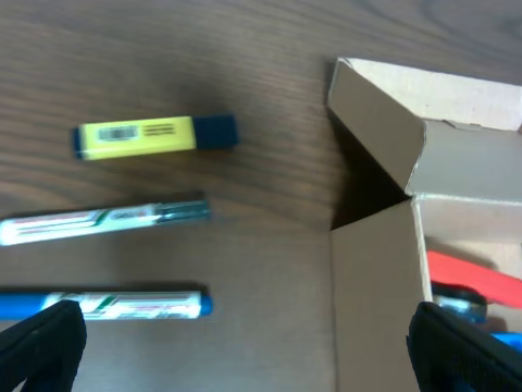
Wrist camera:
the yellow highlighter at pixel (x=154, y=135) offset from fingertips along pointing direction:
17.0 centimeters
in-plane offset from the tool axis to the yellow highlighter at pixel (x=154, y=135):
6.2 centimeters left, 0.2 centimeters up
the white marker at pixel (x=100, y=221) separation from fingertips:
16.0 centimeters
